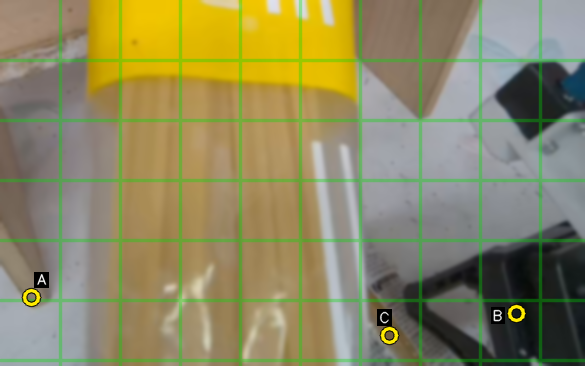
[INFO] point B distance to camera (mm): 247
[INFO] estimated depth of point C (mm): 335
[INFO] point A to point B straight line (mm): 305
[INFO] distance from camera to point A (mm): 330
